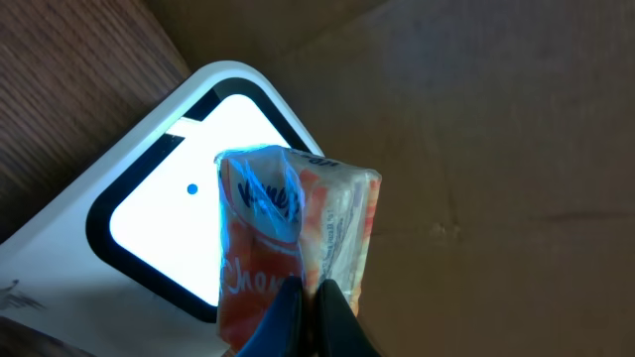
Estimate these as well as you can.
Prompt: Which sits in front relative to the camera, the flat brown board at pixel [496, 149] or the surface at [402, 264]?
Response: the flat brown board at pixel [496, 149]

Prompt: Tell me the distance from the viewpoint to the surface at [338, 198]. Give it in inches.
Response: about 3.4in

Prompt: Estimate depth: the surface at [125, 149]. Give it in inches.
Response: about 4.1in

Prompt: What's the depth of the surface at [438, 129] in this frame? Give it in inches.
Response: about 7.1in

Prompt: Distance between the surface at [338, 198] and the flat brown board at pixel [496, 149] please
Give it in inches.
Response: about 5.0in

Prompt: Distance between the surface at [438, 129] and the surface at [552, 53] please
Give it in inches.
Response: about 2.4in

